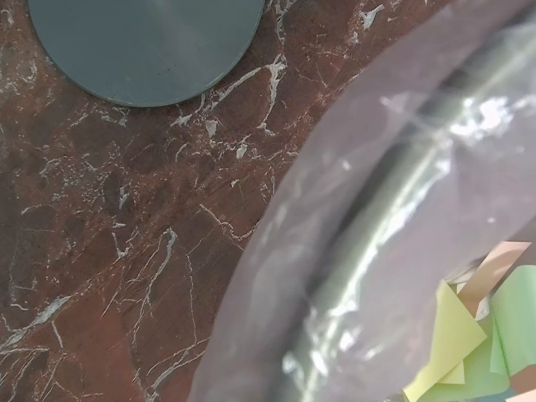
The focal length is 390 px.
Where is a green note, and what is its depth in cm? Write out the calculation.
Location: (521, 307)
Opposite edges: (513, 271), (535, 363)
Size in pixels = √((535 − 513)² + (363 − 271)²) = 95 px
True size ≈ 4.8 cm
Depth = focal length × true size ÷ size in pixels = 390 × 4.8 ÷ 95 = 19.7 cm
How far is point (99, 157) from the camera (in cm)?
33.1
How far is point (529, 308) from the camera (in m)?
0.212
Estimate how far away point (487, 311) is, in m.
0.258
